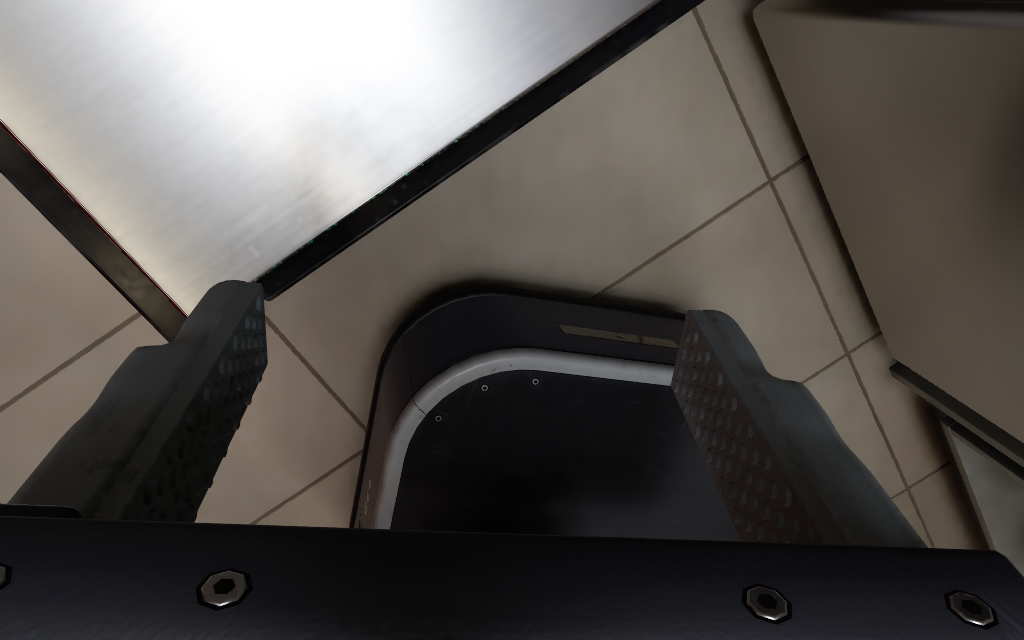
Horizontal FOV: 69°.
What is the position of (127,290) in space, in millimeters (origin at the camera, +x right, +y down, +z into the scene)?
(-364, -28, 706)

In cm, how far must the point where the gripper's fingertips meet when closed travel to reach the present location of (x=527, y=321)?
63.5

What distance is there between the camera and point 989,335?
0.784 m

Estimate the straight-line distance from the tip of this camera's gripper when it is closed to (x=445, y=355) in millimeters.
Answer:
586

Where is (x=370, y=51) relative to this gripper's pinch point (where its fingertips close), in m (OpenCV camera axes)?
(-0.118, -0.242, 0.500)

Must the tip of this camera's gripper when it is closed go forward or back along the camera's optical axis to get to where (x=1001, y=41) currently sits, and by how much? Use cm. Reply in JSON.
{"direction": "forward", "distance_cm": 36.2}

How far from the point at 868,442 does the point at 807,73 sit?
65.3cm

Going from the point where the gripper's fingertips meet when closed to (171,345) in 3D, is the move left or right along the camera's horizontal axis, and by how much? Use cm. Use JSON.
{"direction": "left", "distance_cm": 5.0}

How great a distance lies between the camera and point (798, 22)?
0.754m

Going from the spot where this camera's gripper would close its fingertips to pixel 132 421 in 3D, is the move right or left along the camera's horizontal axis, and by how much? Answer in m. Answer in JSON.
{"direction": "left", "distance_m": 0.047}

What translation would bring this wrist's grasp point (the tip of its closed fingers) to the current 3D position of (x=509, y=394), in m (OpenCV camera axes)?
(0.005, 0.069, 0.562)

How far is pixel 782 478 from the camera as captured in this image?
11.3 centimetres

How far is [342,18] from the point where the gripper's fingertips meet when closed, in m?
0.570

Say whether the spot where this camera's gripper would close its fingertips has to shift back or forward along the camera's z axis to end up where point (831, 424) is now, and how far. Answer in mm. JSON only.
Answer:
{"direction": "back", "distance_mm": 38}

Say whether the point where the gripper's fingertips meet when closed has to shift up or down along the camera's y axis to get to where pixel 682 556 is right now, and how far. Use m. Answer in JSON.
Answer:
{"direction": "down", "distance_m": 0.021}

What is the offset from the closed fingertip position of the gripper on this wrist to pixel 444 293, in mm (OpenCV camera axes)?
(-77, -37, 777)

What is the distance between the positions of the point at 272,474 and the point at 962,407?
0.934 metres

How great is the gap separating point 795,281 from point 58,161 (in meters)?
0.885

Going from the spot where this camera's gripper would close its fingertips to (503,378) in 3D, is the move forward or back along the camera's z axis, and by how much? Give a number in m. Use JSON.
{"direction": "forward", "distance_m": 0.554}

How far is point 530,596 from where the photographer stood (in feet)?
0.228
